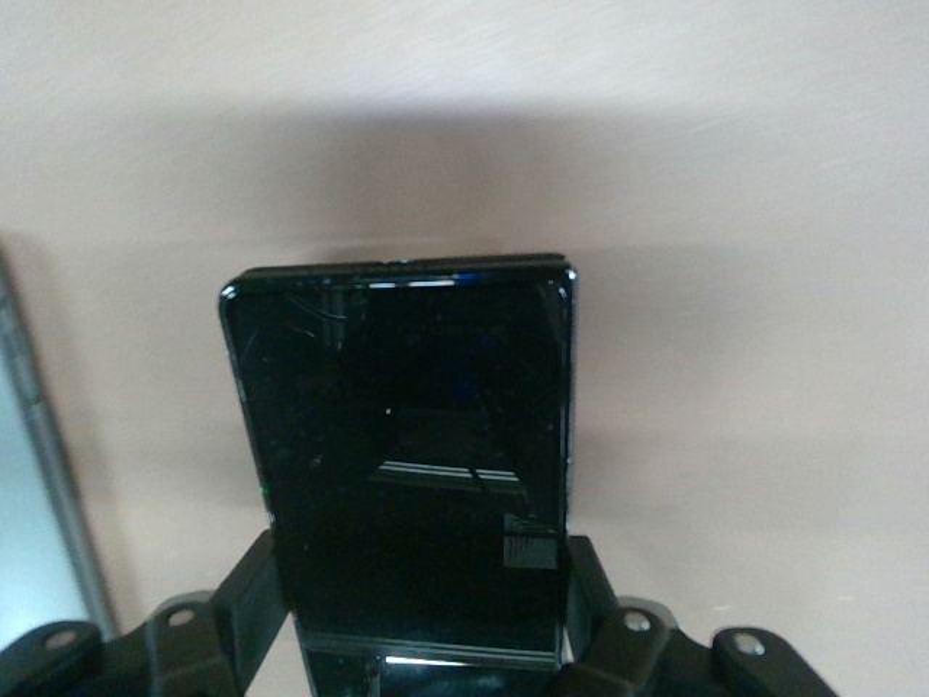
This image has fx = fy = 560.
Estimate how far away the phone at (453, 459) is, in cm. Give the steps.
Actual size ≈ 7.2 cm
Opposite edges: (255, 454), (570, 462)
Apparent size = √((570 - 255)² + (462 - 454)²) = 315 px
Depth = focal length · actual size / apparent size = 560 · 7.2 / 315 = 12.8 cm
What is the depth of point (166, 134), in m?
0.144
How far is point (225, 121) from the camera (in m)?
0.142
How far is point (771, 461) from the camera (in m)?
0.175
